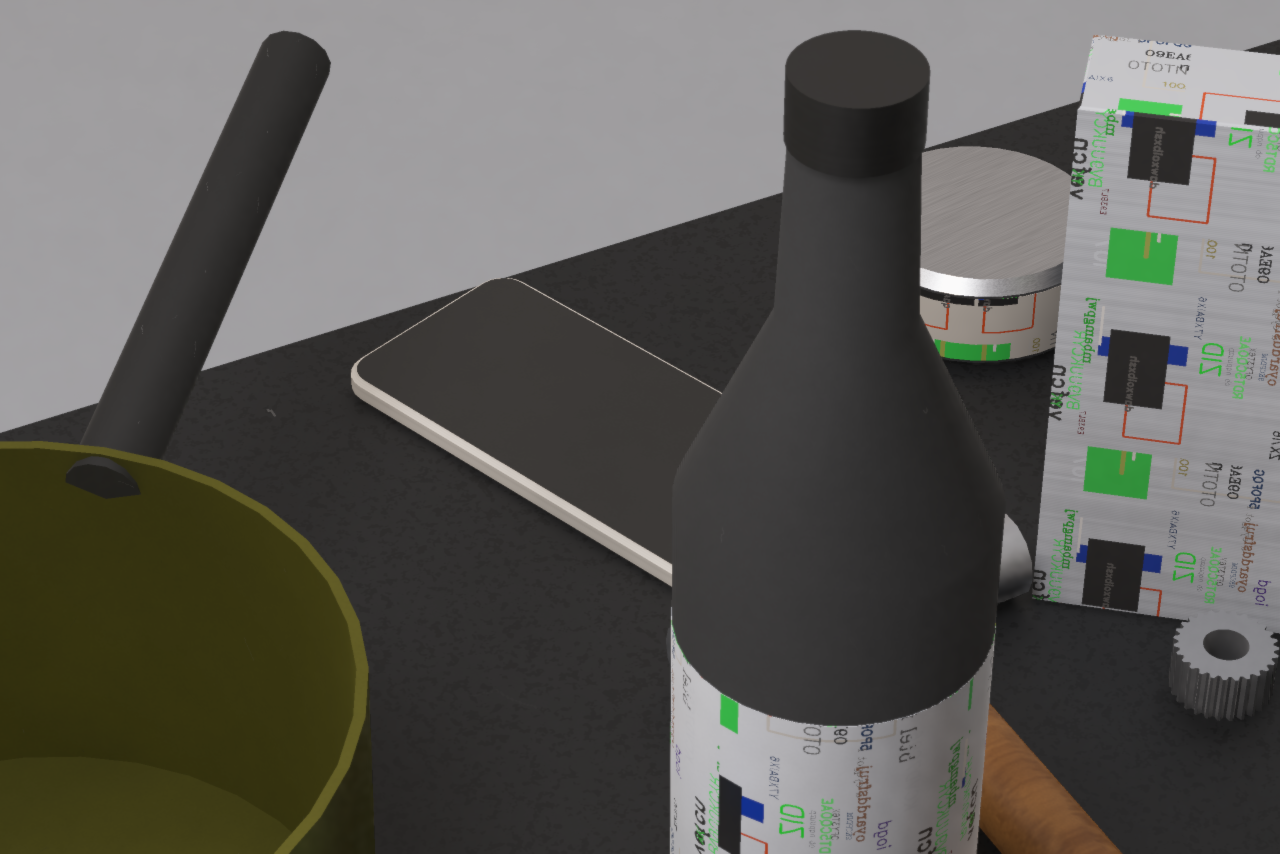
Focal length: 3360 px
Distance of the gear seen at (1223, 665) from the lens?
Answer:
I'd estimate 97.2 centimetres.
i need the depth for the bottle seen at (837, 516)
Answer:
Roughly 73.1 centimetres from the viewpoint.
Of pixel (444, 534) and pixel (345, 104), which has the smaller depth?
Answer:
Pixel (444, 534) is in front.
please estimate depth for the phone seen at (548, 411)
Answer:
Estimated at 107.7 centimetres.
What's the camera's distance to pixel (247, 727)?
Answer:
Close to 92.7 centimetres.
